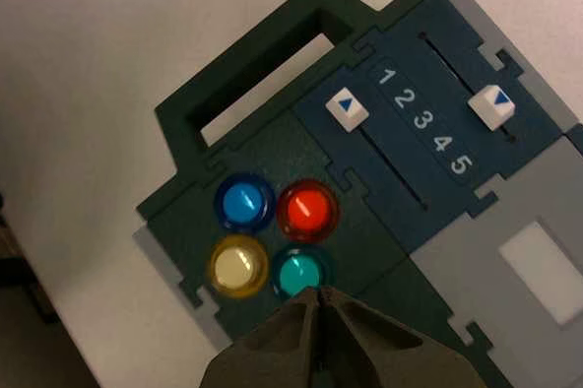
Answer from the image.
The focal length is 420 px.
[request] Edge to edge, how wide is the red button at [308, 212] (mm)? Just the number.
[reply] 32
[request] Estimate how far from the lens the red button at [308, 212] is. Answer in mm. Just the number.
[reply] 213
